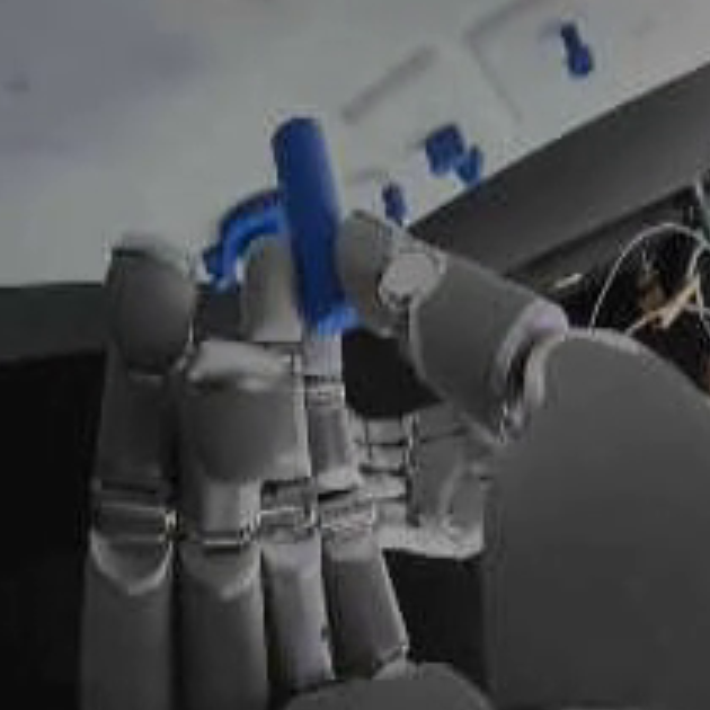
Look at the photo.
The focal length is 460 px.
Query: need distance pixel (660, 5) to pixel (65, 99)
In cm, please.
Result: 26.7 centimeters.
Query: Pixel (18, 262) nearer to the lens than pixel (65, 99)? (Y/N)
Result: N.
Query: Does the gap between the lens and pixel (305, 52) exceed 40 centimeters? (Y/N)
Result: N.
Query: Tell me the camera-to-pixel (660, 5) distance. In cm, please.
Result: 17.5 centimeters.
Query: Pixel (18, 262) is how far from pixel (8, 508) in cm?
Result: 16.8 centimeters.
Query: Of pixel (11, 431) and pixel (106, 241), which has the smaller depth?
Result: Pixel (106, 241).
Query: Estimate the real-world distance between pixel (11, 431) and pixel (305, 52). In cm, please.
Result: 30.2 centimeters.
